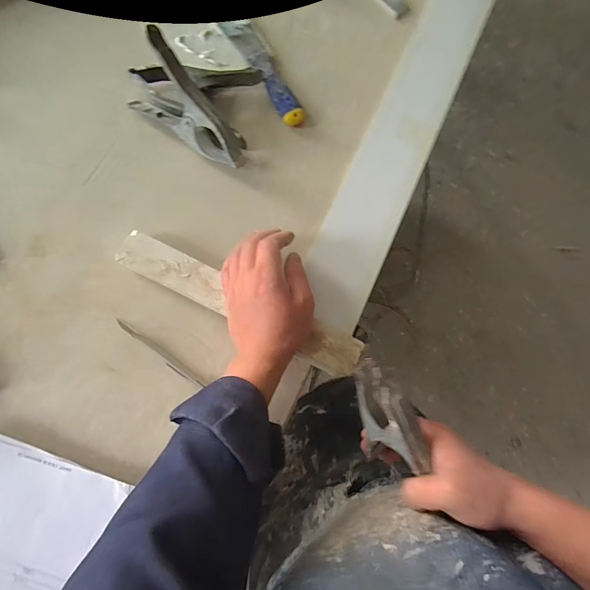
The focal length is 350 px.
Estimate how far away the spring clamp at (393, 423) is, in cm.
32.4
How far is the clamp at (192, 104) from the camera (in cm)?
41.7
